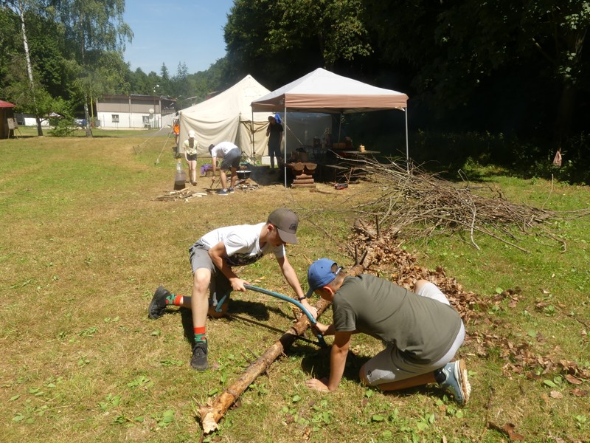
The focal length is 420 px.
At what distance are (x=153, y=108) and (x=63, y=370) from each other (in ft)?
244

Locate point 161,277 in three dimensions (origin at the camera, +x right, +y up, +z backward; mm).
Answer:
(-1685, -714, -5352)

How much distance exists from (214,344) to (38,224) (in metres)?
5.94

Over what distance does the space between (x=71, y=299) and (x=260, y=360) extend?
8.70ft

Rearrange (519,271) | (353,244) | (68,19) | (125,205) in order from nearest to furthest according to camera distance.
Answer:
(519,271) → (353,244) → (125,205) → (68,19)

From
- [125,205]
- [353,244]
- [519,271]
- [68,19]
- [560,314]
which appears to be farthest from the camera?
[68,19]

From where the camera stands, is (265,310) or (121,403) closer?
(121,403)

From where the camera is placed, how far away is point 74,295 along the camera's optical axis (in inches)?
192

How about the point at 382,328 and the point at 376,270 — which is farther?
the point at 376,270

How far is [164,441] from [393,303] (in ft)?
5.74

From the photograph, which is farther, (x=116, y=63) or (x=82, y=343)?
(x=116, y=63)

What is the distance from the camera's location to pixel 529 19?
10461 millimetres

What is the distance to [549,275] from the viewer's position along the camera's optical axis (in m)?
5.24

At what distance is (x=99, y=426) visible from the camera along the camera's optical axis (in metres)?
2.87

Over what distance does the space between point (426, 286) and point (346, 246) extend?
9.96 feet

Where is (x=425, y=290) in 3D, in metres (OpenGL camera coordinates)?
(1.04, -0.55, -3.36)

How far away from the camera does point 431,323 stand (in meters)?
2.88

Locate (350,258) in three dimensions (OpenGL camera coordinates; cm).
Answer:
(80, -53, -606)

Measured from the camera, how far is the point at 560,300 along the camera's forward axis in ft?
15.1

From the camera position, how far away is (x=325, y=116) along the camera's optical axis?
18.8m

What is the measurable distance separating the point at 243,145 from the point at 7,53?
32340 millimetres

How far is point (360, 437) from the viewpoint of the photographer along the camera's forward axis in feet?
9.16

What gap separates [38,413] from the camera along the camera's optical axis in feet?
9.73
